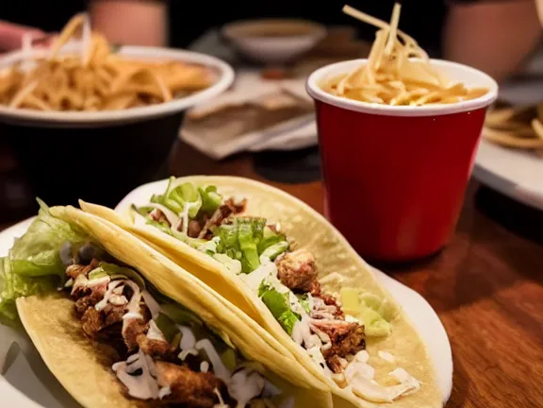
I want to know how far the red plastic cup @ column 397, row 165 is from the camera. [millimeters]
Estimated at 396 mm.
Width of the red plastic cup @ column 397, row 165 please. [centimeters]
Best guess: 9 cm.
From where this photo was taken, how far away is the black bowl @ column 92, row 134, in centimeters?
It's roughly 44 cm from the lens.
